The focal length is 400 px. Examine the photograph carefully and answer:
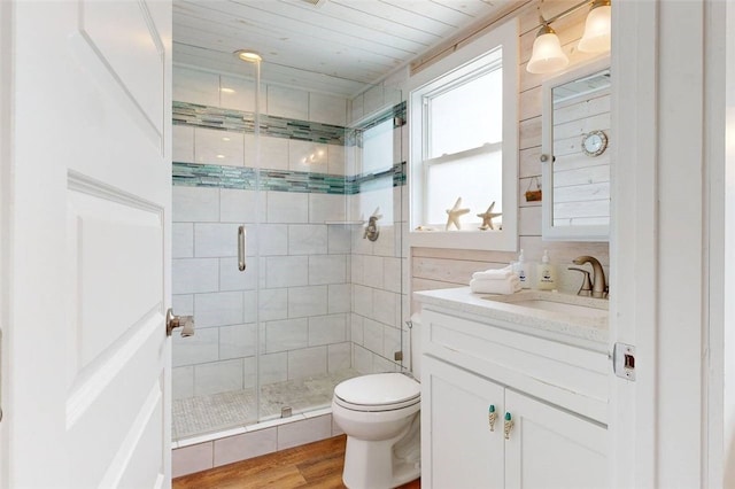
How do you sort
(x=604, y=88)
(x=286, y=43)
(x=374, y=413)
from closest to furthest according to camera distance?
(x=604, y=88), (x=374, y=413), (x=286, y=43)

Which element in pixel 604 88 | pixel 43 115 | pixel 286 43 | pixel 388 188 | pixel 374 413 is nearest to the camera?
pixel 43 115

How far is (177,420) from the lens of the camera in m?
2.32

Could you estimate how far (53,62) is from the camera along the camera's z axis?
37cm

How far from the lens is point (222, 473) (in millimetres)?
2018

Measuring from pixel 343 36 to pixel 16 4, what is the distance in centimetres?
210

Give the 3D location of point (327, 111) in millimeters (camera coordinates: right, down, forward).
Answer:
(-310, -1037, 3092)

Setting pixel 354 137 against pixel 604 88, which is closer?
pixel 604 88

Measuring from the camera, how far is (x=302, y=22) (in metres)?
2.03

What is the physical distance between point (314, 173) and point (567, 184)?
6.45 ft

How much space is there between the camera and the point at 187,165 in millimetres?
2662

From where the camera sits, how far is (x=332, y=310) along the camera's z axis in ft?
10.3

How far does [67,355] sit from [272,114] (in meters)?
2.73

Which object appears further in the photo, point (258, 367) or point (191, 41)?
point (258, 367)

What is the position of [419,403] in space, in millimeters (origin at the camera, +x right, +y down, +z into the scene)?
(252, 768, 1910)

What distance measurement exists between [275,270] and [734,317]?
2621 millimetres

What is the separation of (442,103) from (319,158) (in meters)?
1.11

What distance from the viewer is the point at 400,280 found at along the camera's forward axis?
2.57 m

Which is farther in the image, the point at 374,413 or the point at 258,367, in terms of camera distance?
the point at 258,367

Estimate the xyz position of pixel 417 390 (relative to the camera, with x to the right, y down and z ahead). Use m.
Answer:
(0.25, 0.72, 1.95)

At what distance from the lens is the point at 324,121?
3086 millimetres

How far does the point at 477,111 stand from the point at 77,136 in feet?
6.66

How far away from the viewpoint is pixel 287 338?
9.80 feet
